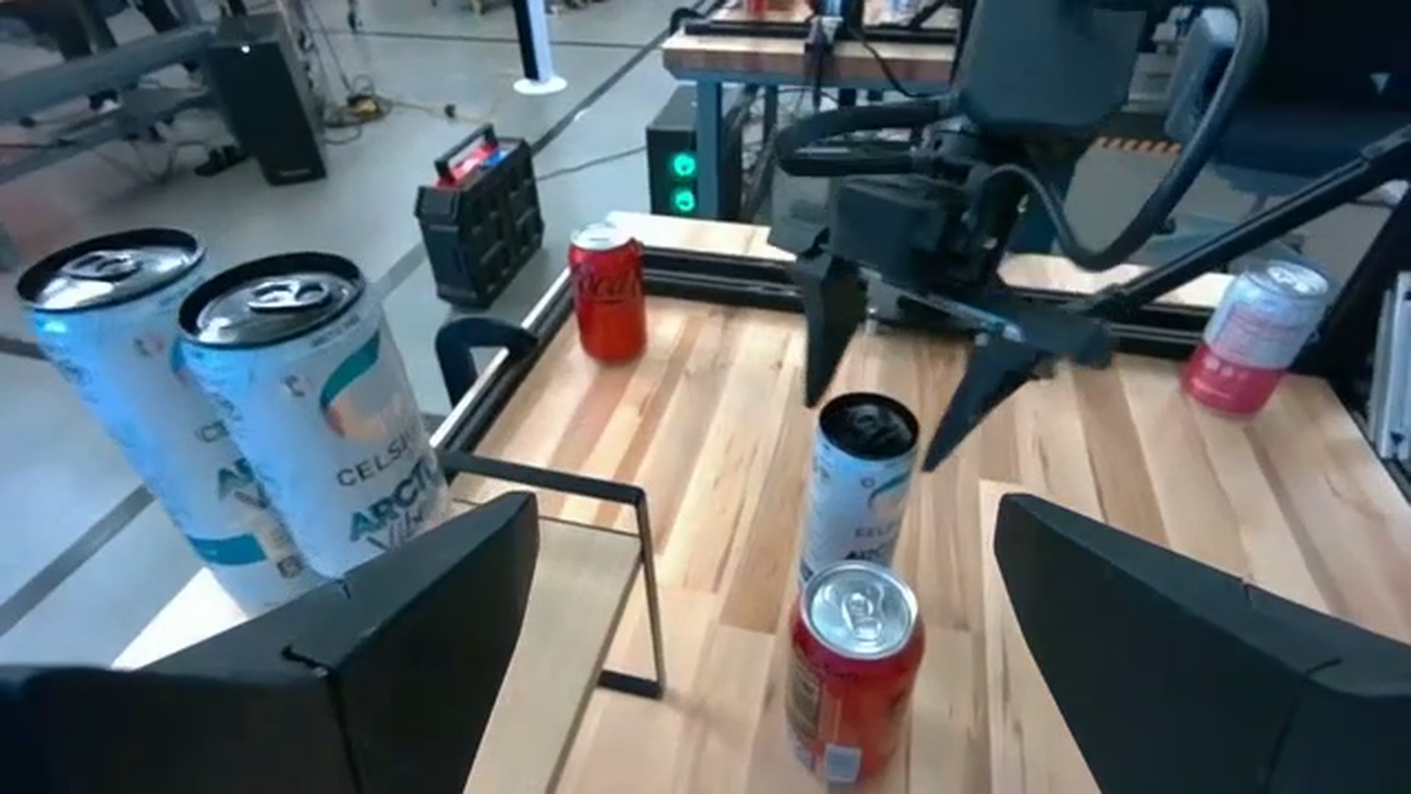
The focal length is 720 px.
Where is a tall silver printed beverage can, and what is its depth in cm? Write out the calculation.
Pixel: (865, 442)
Endpoints: (812, 484), (906, 495)
Size in the image = sqrt((906 - 812)^2 + (495 - 484)^2) = 95 px
Real size: about 4.8 cm
Depth = focal length * real size / size in the image = 720 * 4.8 / 95 = 36.4 cm
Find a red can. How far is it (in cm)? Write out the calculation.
Pixel: (860, 638)
Endpoints: (790, 667), (915, 678)
Size in the image = sqrt((915 - 790)^2 + (678 - 667)^2) = 125 px
Real size: about 5.8 cm
Depth = focal length * real size / size in the image = 720 * 5.8 / 125 = 33.4 cm
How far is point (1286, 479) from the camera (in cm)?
55.9
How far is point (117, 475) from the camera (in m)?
1.789
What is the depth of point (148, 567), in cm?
155.8
